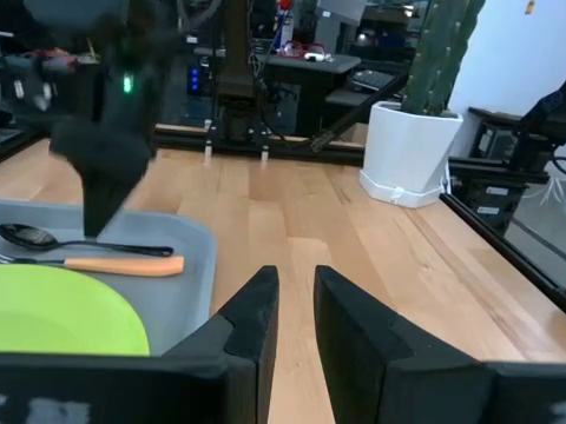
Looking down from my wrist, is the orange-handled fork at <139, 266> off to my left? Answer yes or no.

yes

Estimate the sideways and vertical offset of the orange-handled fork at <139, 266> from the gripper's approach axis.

13.0 centimeters left; 12.1 centimeters down

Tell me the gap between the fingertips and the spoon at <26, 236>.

about 38.0 centimeters

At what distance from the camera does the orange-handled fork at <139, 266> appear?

about 37.8 centimeters

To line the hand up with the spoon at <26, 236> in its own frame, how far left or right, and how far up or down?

25.3 centimeters left; 9.9 centimeters down

